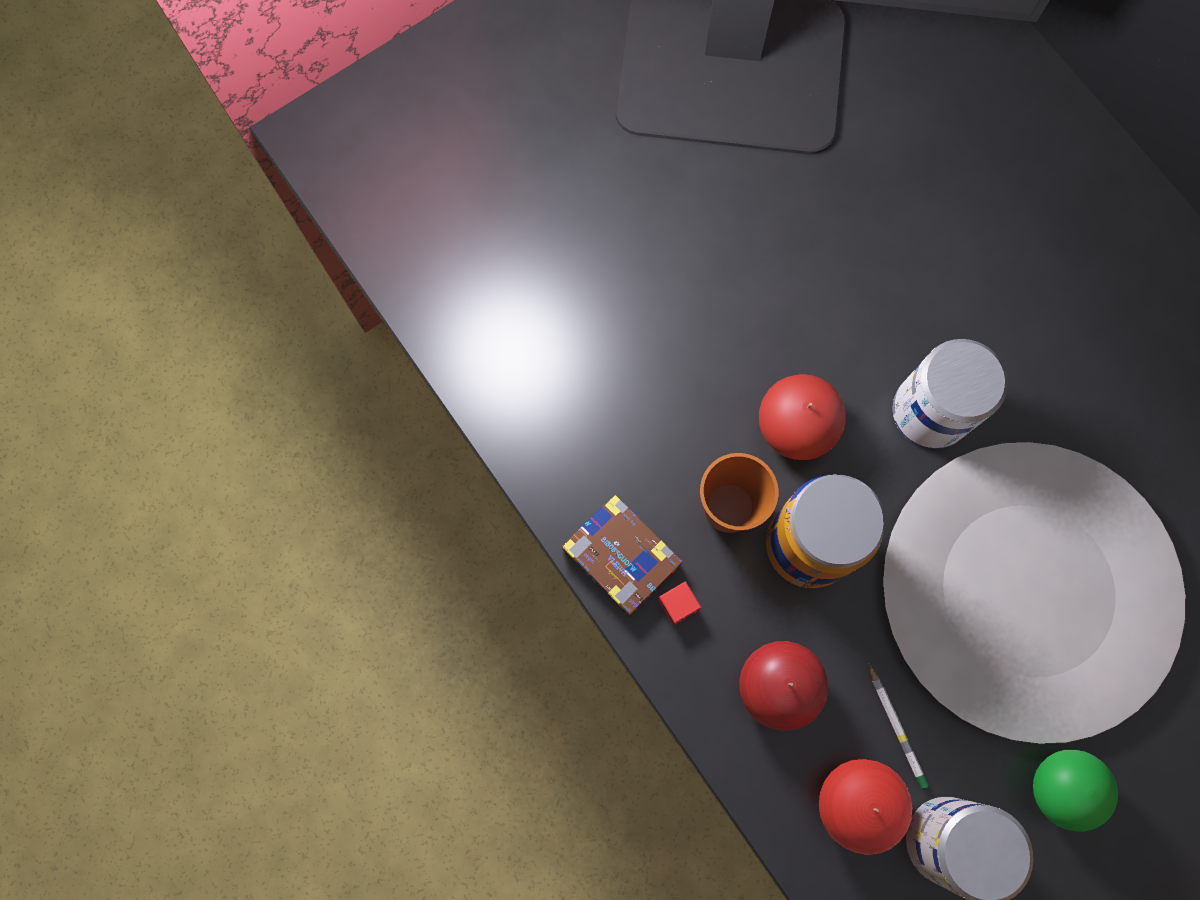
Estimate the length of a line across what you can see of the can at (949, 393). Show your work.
True span ~ 6.9 cm
Edges: (920, 365), (979, 423)
Span in the image = sqrt((979 - 920)**2 + (423 - 365)**2) = 83 px
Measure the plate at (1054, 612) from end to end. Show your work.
True span ~ 26.7 cm
Edges: (924, 482), (1144, 702)
Span in the image = sqrt((1144 - 924)**2 + (702 - 482)**2) = 311 px
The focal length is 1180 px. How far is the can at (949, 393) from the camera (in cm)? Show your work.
Depth = focal length * true span / span in the image = 1180 * 6.9 / 83 = 98.1 cm
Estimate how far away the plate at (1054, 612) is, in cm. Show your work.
Depth = focal length * true span / span in the image = 1180 * 26.7 / 311 = 101.3 cm
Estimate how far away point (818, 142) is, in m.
1.16
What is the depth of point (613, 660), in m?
1.69
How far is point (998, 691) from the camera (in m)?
1.05
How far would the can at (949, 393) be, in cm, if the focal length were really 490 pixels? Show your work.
Depth = focal length * true span / span in the image = 490 * 6.9 / 83 = 40.7 cm
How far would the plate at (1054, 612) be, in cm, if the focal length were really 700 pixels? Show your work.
Depth = focal length * true span / span in the image = 700 * 26.7 / 311 = 60.1 cm
